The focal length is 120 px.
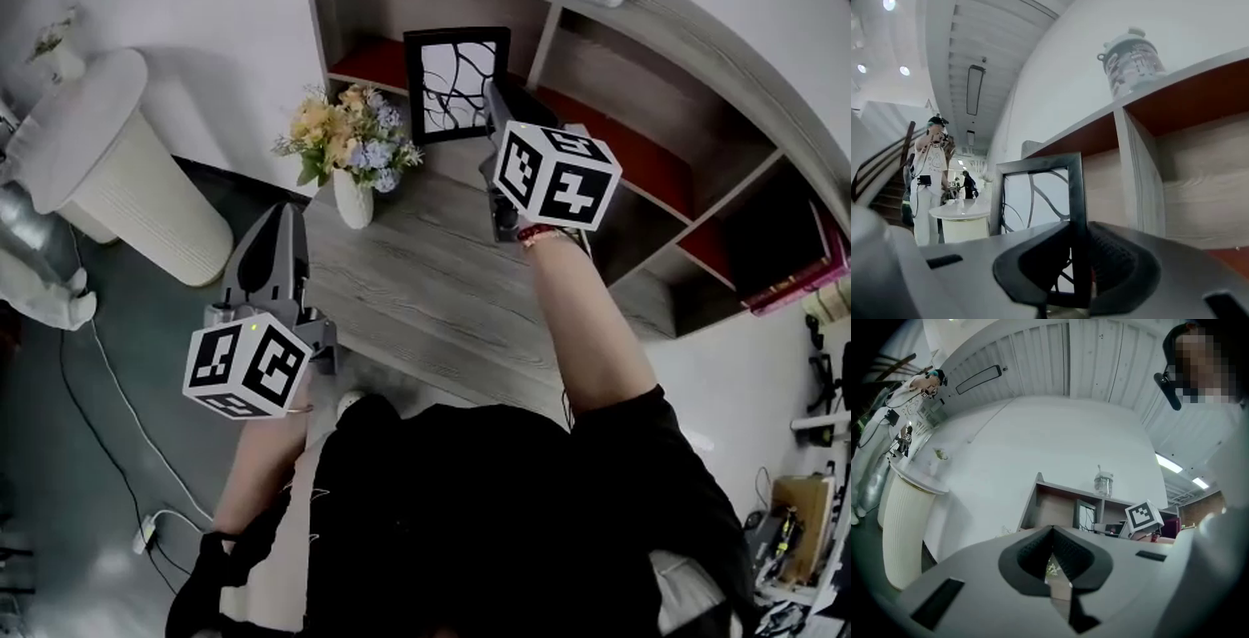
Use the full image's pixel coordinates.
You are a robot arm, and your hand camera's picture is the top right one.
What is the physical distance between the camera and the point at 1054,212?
12.1 cm

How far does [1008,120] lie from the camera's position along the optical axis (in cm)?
151.0

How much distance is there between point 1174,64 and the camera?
0.443 ft

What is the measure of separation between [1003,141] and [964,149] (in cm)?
440.6

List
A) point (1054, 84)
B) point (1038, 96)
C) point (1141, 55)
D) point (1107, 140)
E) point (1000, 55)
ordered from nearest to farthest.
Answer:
1. point (1141, 55)
2. point (1107, 140)
3. point (1054, 84)
4. point (1038, 96)
5. point (1000, 55)

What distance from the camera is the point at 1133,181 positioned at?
0.093 meters

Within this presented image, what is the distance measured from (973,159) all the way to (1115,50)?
6088 millimetres

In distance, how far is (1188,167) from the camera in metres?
0.121

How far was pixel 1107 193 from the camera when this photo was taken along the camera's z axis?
0.255 m

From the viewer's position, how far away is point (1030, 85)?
0.963m

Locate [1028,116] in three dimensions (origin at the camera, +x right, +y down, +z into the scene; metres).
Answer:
(-0.154, -0.287, 0.842)

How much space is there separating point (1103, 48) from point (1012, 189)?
1.593 ft

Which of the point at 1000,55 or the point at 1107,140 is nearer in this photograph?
the point at 1107,140

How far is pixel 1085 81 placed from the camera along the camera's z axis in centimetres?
37.3

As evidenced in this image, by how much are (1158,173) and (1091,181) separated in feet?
0.555

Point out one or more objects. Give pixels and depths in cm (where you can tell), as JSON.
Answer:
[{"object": "shelf", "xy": [1209, 177]}, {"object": "jar", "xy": [1131, 60], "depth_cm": 12.0}]

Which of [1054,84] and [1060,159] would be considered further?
[1054,84]

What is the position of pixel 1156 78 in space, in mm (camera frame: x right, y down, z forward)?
(122, -101, 101)
